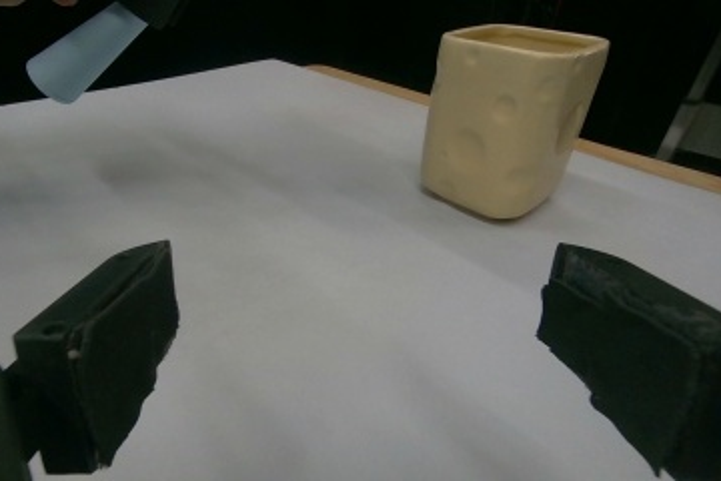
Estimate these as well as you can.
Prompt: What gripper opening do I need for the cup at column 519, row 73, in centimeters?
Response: 9.7 cm

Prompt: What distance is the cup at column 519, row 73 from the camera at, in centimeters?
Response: 24.3 cm

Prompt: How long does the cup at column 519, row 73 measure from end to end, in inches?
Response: 5.3 in

